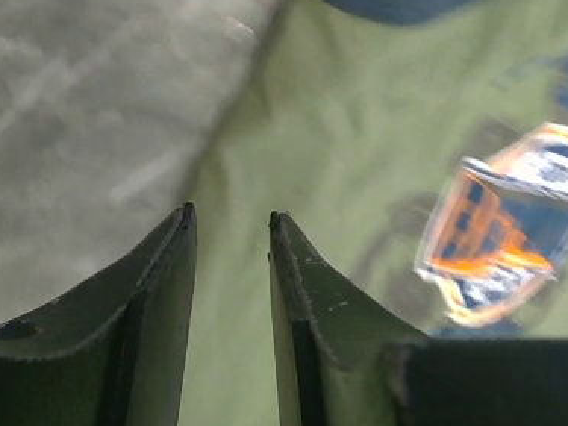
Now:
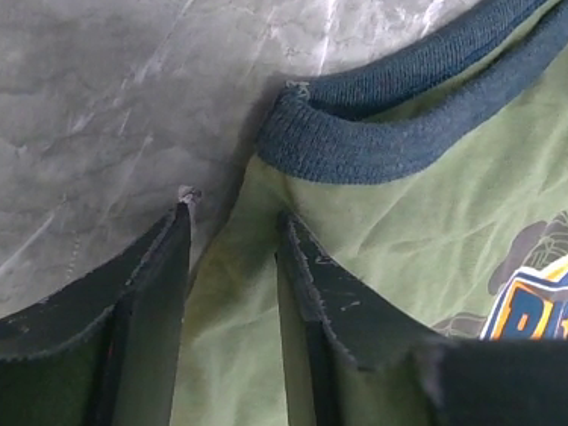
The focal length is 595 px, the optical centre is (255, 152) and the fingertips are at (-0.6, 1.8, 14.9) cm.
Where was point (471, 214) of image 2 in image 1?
[447, 87]
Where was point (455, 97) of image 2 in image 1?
out of view
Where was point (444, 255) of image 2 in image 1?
[422, 123]
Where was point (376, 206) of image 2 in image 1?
[384, 49]
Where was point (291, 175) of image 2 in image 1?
[330, 4]
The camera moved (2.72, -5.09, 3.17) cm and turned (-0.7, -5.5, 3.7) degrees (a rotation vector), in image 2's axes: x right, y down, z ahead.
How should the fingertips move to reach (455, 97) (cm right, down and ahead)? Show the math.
Same point in image 1: out of view, so can't triangulate
Estimated depth: about 16.7 cm
Right of the camera = (x - centre x) * depth / focal length = (455 - 255) * 16.7 / 595 = 5.6 cm
Down from the camera = (y - centre y) * depth / focal length = (97 - 152) * 16.7 / 595 = -1.5 cm
From the fingertips = (right, down, depth) - fingertips = (5.6, -1.5, 16.7) - (-0.6, 1.8, 14.9) = (6.2, -3.3, 1.8) cm
Between the fingers? no
